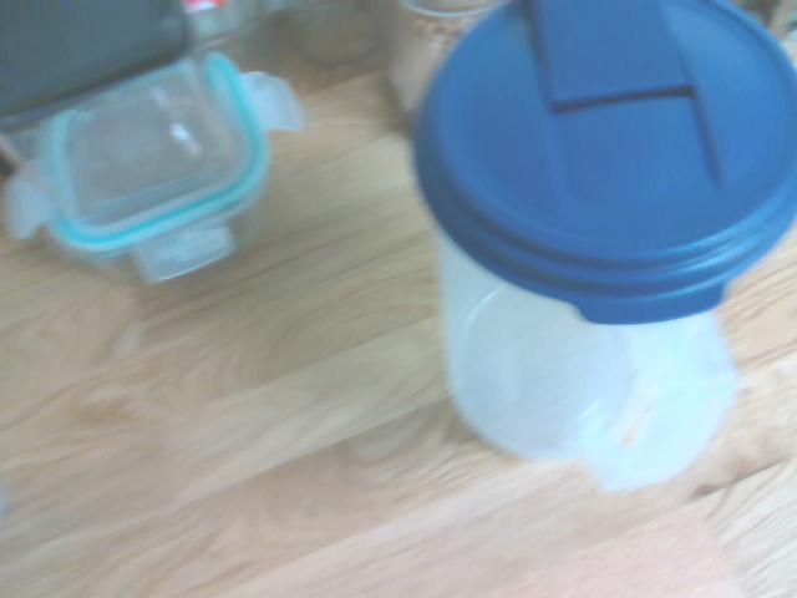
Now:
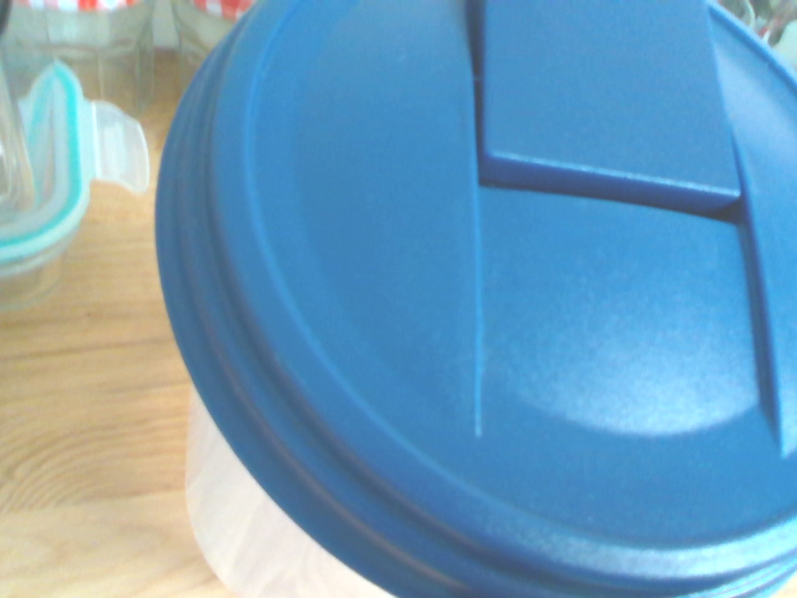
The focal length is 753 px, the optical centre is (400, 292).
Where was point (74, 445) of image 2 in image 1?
[308, 322]
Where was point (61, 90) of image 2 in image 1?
[221, 72]
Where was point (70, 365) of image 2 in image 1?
[288, 271]
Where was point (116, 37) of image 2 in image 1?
[243, 18]
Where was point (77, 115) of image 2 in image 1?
[238, 87]
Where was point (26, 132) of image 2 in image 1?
[210, 111]
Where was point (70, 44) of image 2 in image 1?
[213, 35]
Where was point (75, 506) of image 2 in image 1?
[322, 361]
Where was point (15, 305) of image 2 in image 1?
[239, 239]
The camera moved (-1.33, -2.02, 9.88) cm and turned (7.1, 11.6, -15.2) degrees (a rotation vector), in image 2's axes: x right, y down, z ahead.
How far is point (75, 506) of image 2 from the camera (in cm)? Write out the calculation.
Match in image 1: (322, 361)
Lens distortion: small
Corrected for the turn = (322, 361) rotated by (-7.1, -11.6, 15.2) degrees = (132, 416)
Parallax in y = 416 - 506 = -90 px
Pixels from centre = 416 - 292 = 124 px
Depth = (focal length * move down - pixels from centre * move ahead) / parallax = (753 * (-2.02) - 124 * 9.88) / (-90) = (-1521.06 - 1225.12) / (-90) = -2746.18 / (-90) = 30.5 cm
